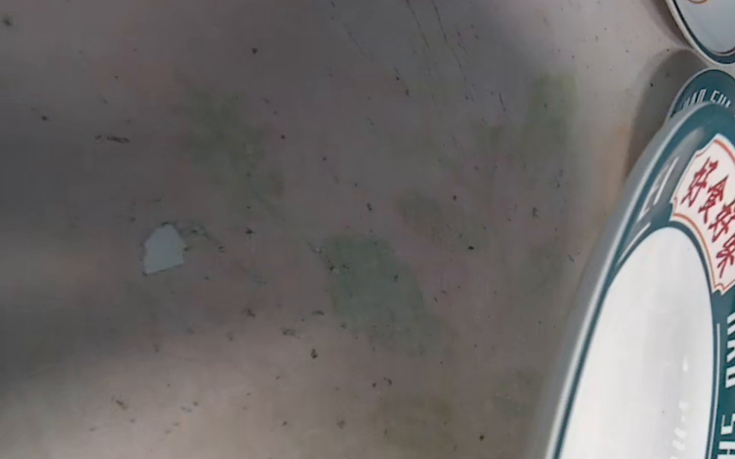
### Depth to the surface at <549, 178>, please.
Roughly 24.7 cm from the viewpoint.

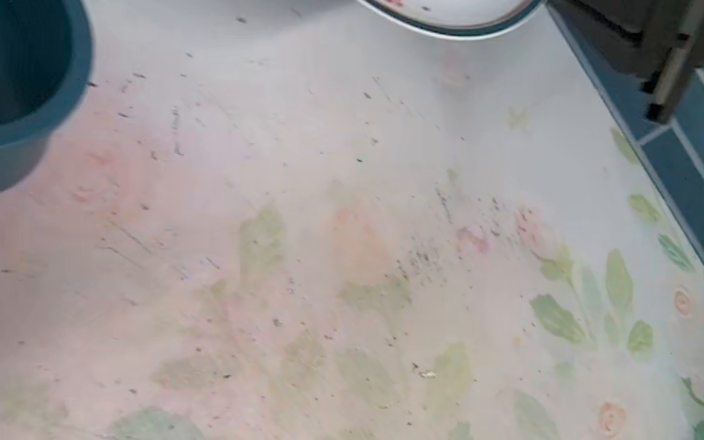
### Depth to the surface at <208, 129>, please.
Roughly 35.9 cm from the viewpoint.

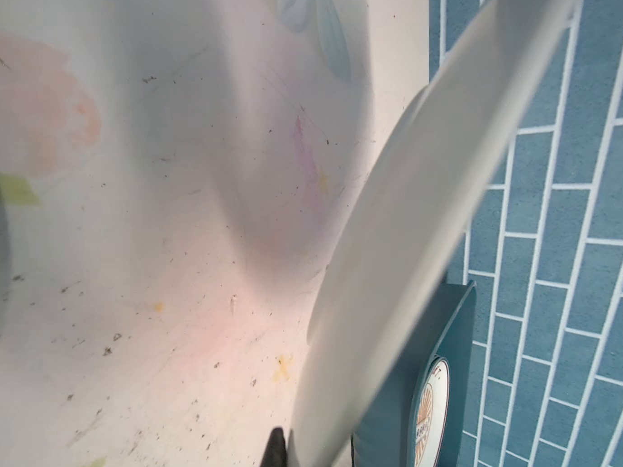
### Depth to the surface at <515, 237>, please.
Roughly 43.0 cm from the viewpoint.

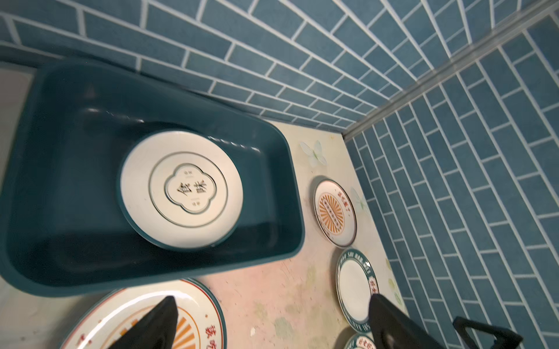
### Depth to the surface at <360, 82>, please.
Roughly 52.9 cm from the viewpoint.

